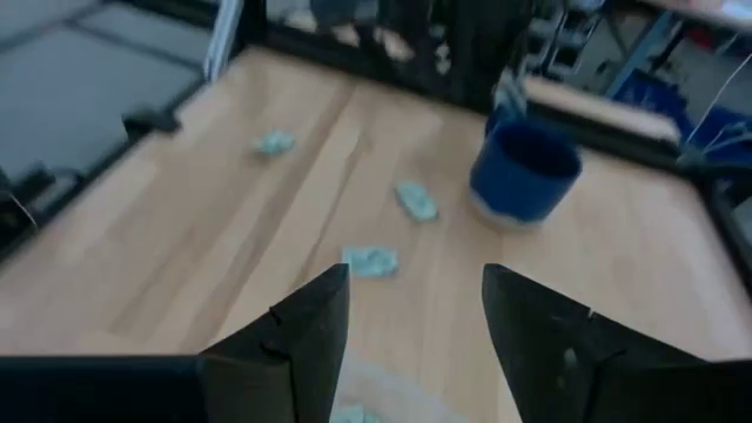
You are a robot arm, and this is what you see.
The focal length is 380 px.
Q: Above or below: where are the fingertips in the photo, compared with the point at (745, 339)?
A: Above.
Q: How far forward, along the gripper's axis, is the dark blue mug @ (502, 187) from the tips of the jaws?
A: About 28.7 centimetres.
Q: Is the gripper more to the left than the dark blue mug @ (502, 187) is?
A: Yes.
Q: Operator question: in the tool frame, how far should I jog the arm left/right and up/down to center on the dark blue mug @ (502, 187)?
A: Right 11.9 centimetres, down 5.5 centimetres.
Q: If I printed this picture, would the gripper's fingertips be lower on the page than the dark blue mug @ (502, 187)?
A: Yes.
